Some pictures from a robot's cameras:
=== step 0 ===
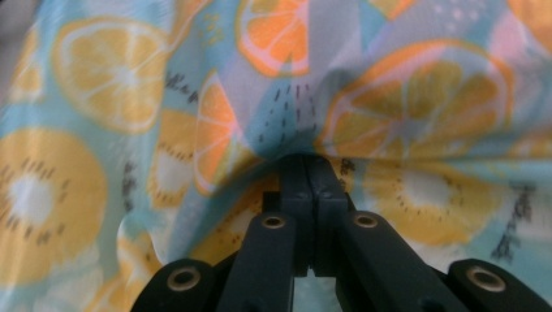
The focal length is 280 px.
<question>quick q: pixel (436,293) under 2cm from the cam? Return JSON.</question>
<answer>{"estimate": false}</answer>
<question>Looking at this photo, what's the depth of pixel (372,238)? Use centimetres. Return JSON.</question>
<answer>{"estimate_cm": 6.4}</answer>
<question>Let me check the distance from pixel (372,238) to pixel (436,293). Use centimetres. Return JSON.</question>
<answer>{"estimate_cm": 1.7}</answer>
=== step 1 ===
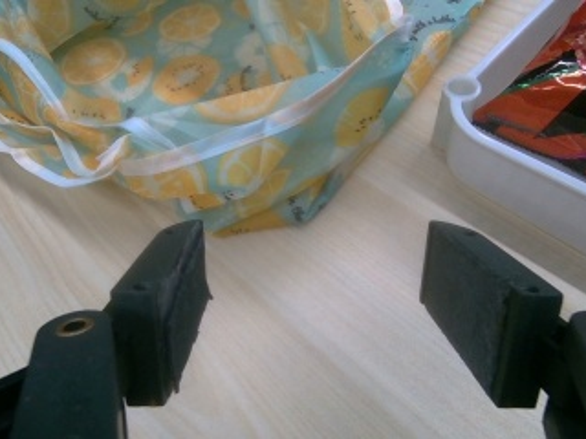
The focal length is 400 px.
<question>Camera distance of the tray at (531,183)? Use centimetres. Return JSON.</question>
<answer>{"estimate_cm": 16.2}</answer>
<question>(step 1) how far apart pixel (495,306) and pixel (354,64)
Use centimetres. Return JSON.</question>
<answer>{"estimate_cm": 11.7}</answer>
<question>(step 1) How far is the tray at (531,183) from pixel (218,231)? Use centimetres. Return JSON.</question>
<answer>{"estimate_cm": 14.0}</answer>
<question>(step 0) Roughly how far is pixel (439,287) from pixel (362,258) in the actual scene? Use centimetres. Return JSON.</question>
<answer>{"estimate_cm": 1.5}</answer>
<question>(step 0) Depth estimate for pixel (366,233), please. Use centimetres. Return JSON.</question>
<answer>{"estimate_cm": 6.6}</answer>
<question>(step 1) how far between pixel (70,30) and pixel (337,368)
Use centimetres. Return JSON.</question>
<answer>{"estimate_cm": 29.4}</answer>
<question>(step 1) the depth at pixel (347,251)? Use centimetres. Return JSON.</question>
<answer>{"estimate_cm": 18.9}</answer>
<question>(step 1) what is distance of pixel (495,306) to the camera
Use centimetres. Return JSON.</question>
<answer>{"estimate_cm": 7.2}</answer>
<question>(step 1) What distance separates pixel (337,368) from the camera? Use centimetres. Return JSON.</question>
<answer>{"estimate_cm": 16.3}</answer>
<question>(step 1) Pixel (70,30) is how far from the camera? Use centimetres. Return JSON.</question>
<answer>{"estimate_cm": 28.2}</answer>
